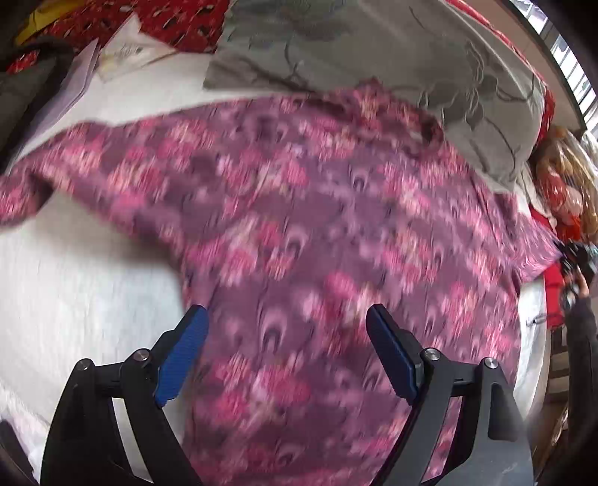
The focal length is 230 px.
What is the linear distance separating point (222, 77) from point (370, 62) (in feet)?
0.603

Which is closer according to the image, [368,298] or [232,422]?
[232,422]

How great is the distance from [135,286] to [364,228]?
6.82 inches

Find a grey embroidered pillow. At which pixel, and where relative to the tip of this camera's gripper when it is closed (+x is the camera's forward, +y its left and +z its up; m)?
(374, 56), offset (0.066, -0.103, 0.267)

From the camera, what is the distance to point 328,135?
0.203 meters

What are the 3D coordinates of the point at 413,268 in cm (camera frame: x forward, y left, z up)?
(17.2, -10.2, -1.9)

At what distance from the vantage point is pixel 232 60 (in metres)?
0.204

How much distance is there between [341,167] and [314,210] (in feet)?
0.180

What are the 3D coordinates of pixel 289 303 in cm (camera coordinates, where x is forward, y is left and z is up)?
(14.1, 0.1, -3.6)

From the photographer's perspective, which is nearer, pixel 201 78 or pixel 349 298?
pixel 349 298

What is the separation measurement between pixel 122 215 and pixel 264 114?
6.23 inches

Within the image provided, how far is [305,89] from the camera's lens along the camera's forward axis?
226mm

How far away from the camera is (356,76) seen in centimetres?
21.6

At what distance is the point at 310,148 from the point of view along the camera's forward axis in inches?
7.58

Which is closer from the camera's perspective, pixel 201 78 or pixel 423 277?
pixel 423 277

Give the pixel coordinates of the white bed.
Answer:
[75, 280]

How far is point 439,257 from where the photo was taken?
18.3cm

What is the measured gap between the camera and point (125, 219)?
120 millimetres

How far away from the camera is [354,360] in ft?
0.444
